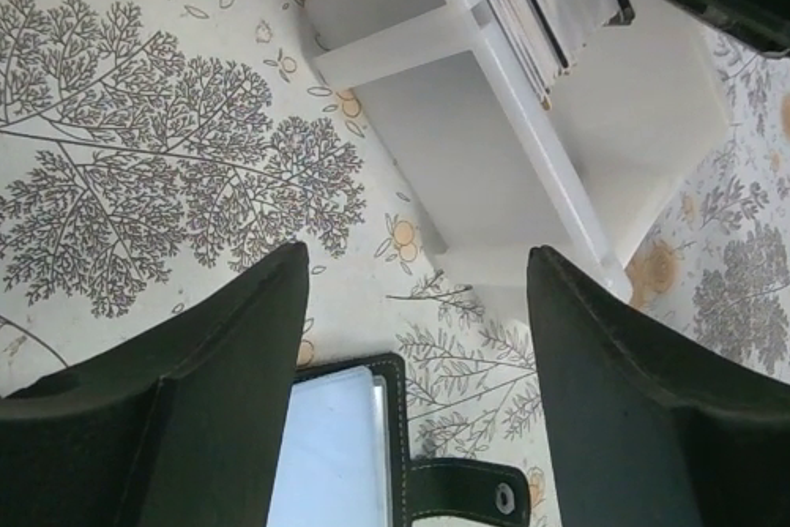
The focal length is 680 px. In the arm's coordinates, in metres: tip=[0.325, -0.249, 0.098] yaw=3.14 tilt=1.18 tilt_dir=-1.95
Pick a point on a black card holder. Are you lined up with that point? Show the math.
Black card holder: at (447, 488)
Spot straight below the gripper: (231, 265)
Error right in the image ≈ 0.086 m
Error up in the image ≈ -0.081 m
Image right, in the arm's axes = (cos(yaw), sin(yaw)) = (cos(3.14), sin(3.14)) = (-1.000, 0.002)
Image up, in the arm's axes = (-sin(yaw), cos(yaw)) = (-0.002, -1.000)
Move = error right * image right + error up * image up = 0.086 * (-1.000, 0.002) + (-0.081) * (-0.002, -1.000) = (-0.086, 0.081) m
Goal = tip + move = (0.325, -0.249) + (-0.086, 0.081) = (0.239, -0.168) m
Length of the move = sqrt((-0.086)^2 + 0.081^2) = 0.118 m
Lined up (within 0.02 m)? 0.118 >= 0.02, so no
